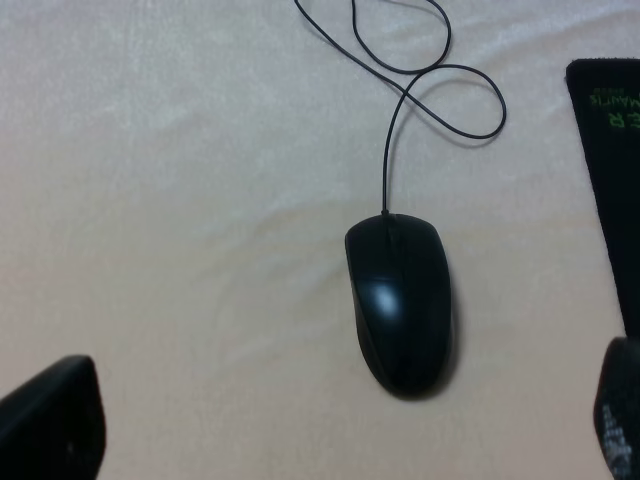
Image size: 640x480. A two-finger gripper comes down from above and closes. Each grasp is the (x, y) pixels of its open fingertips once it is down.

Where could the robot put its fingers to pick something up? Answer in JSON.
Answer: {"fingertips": [[332, 304], [463, 299]]}

